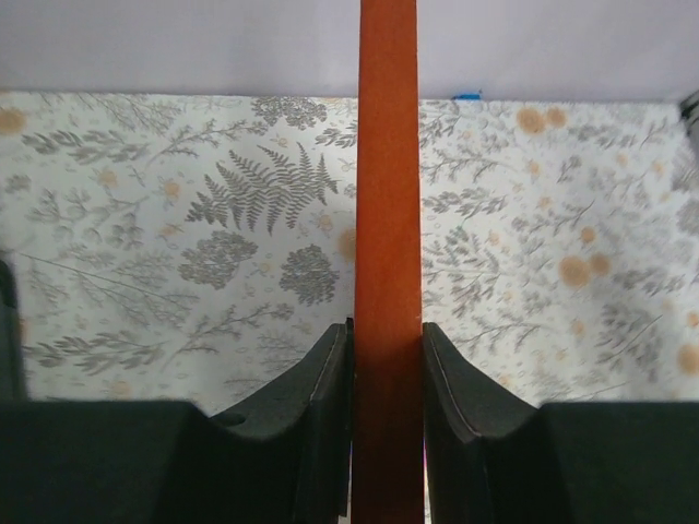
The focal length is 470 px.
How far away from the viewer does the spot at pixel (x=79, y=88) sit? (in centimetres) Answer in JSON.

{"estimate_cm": 49.4}

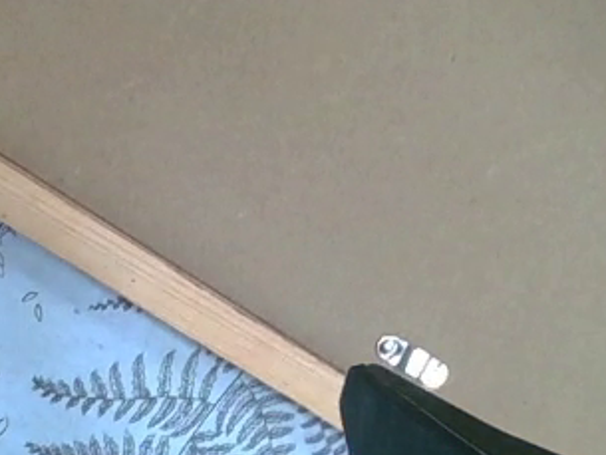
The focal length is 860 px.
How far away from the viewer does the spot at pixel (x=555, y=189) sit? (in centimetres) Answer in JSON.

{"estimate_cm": 29.3}

